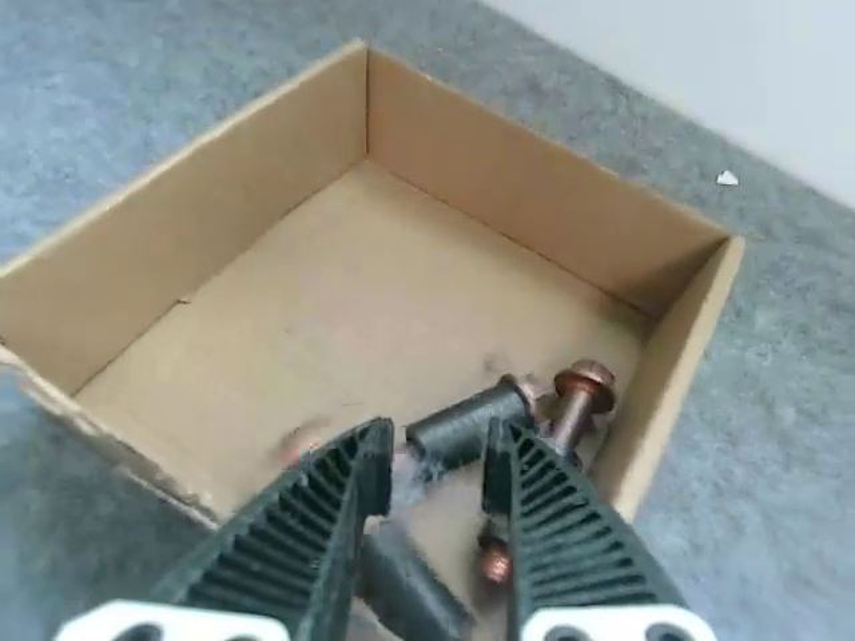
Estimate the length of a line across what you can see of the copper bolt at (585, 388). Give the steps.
Actual size ≈ 2.5 cm
Edges: (551, 427), (605, 368)
Apparent size = √((605 - 551)² + (427 - 368)²) = 80 px
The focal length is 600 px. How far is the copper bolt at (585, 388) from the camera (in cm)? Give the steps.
Depth = focal length × actual size / apparent size = 600 × 2.5 / 80 = 18.8 cm
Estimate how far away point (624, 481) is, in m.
0.135
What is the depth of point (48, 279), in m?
0.148
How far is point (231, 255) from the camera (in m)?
0.209
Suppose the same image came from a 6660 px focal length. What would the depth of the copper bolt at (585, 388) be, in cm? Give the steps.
Depth = focal length × actual size / apparent size = 6660 × 2.5 / 80 = 208.1 cm
